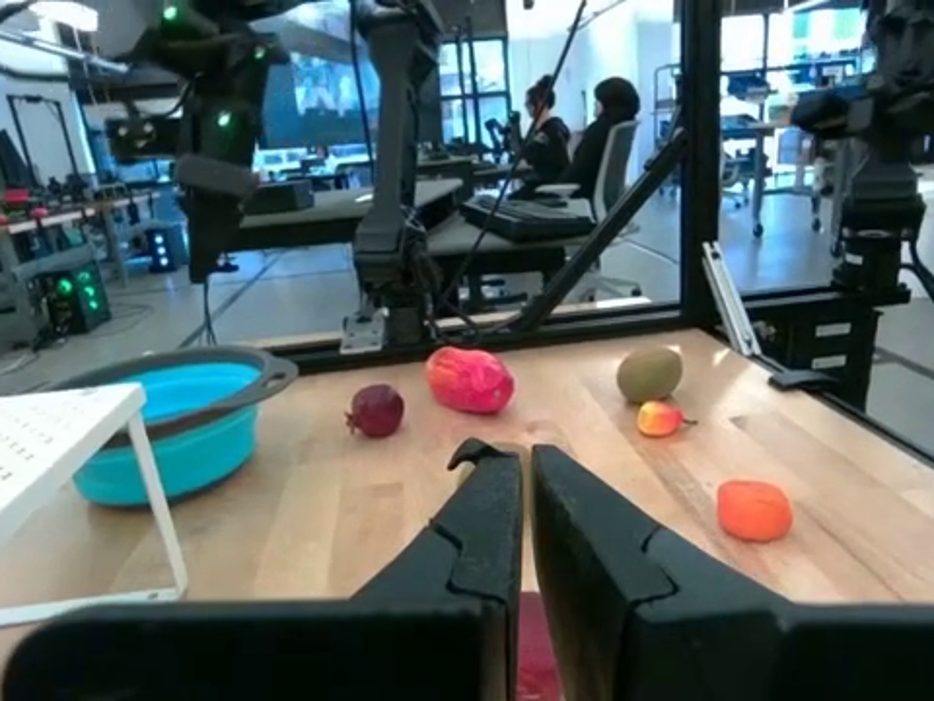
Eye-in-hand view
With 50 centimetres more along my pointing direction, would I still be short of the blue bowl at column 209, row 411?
No.
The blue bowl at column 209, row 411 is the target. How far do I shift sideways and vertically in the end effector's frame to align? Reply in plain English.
The alignment correction needed for the blue bowl at column 209, row 411 in the gripper's frame is 19.1 centimetres left and 13.3 centimetres down.
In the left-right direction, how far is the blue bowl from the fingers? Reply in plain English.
The off-center distance of the blue bowl from the gripper centerline is 19.1 centimetres left.
